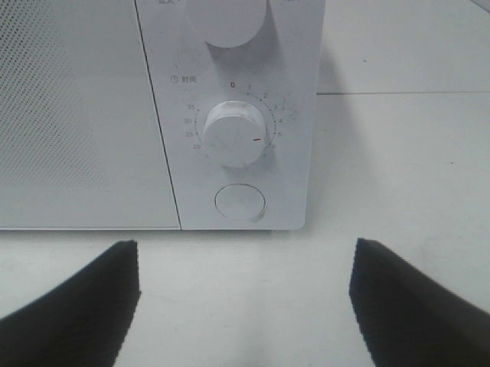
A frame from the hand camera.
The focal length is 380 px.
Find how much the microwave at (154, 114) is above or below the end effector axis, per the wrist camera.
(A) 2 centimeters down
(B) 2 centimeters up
(B) 2 centimeters up

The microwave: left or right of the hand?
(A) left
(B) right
(A) left

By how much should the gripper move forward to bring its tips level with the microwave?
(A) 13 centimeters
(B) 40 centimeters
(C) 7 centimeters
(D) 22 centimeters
(A) 13 centimeters

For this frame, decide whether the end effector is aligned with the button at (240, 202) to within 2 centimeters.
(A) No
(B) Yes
(A) No

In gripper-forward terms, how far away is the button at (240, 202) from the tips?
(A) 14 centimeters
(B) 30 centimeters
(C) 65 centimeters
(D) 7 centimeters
(A) 14 centimeters

